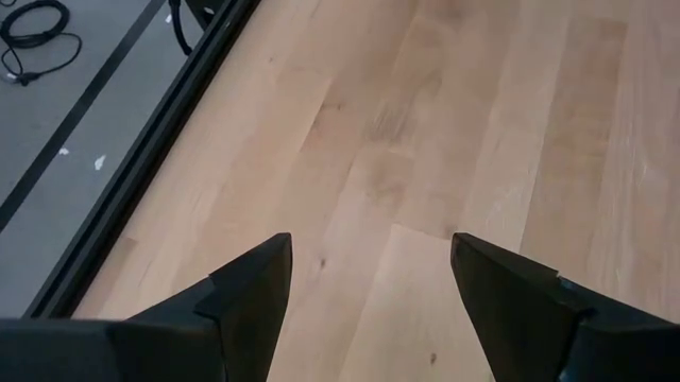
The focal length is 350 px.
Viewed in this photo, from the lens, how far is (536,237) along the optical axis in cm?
25.6

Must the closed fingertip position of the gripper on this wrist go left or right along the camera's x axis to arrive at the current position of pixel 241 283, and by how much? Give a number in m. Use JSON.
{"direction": "left", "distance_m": 0.031}

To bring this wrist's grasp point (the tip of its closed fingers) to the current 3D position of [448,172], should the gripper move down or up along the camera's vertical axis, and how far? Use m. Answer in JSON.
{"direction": "up", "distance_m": 0.037}

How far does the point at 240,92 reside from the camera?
32.4cm

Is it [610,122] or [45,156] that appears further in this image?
[45,156]

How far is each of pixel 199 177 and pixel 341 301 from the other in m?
0.161

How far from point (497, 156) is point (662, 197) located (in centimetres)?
12.2

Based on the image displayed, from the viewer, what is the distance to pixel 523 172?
274 mm

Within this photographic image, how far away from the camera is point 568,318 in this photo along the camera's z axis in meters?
0.060

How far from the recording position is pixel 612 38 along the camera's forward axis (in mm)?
309

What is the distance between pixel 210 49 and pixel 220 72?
2.2 centimetres

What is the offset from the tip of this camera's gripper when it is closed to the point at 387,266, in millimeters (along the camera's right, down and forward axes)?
(23, 35, 149)

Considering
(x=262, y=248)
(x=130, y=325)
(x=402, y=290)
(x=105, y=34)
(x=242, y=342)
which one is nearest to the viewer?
(x=130, y=325)

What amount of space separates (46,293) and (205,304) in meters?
0.281

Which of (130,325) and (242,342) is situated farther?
(242,342)

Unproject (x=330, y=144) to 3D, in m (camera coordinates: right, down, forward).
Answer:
(-0.010, -0.043, 0.297)

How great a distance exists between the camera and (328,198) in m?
0.281

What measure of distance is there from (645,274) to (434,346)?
0.521 ft

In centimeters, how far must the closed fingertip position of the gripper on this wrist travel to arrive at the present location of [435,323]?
16.1

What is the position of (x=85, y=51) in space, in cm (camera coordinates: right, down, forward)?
(-121.1, -67.4, 160.3)

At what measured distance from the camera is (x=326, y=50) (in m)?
0.333

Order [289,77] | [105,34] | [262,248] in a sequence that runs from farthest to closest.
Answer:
[105,34]
[289,77]
[262,248]

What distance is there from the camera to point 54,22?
66.27 inches

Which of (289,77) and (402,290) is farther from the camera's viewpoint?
(289,77)

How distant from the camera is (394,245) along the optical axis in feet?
0.865

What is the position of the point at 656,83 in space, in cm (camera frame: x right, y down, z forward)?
(26.7, -9.5, 29.0)

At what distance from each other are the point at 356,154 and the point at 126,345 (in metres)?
0.263
